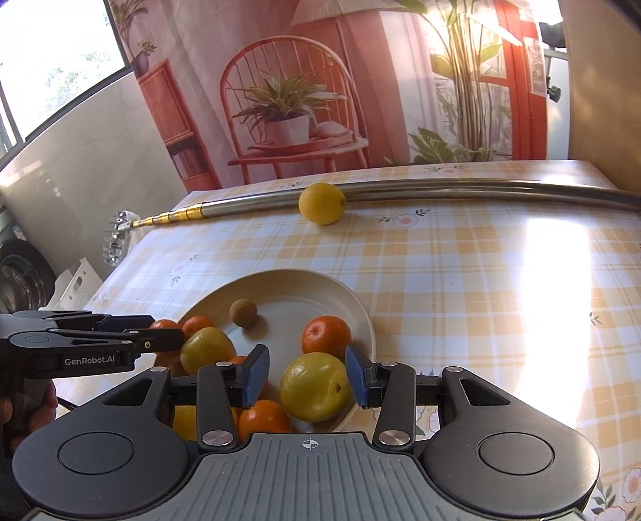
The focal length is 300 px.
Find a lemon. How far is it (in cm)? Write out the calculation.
Location: (321, 201)
Endpoints: (299, 198), (344, 209)
Size in pixels = sqrt((344 - 299)^2 + (209 - 198)^2) = 46 px
True size ≈ 5.9 cm
Distance from the camera = focal length * true size / size in pixels = 300 * 5.9 / 46 = 38.5 cm
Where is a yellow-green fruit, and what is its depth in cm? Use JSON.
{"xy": [315, 386], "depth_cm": 17.5}
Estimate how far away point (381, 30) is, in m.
0.50
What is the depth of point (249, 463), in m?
0.05
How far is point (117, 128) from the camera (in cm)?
102.0
